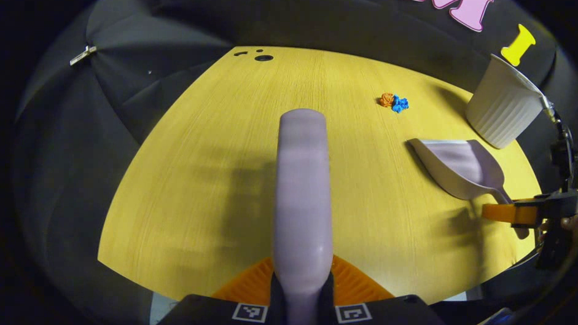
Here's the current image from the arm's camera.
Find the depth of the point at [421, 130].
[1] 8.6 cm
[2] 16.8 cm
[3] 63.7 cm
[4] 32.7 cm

4

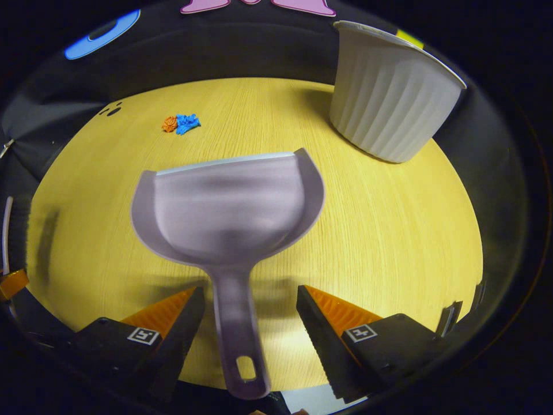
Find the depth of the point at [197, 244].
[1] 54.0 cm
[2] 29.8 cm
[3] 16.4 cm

3

